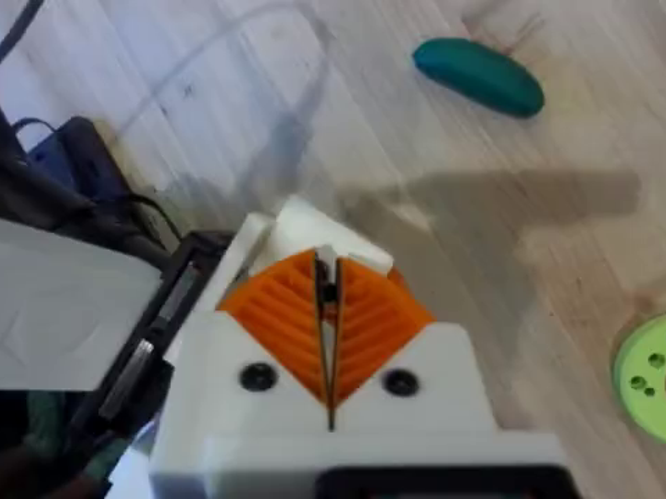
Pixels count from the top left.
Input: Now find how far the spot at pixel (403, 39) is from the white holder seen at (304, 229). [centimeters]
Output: 22.3
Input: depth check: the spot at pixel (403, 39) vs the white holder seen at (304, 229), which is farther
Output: spot at pixel (403, 39)
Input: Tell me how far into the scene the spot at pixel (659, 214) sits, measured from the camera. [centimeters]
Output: 34.4
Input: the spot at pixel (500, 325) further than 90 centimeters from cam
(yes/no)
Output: no
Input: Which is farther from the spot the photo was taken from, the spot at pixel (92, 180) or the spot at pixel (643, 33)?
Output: spot at pixel (92, 180)
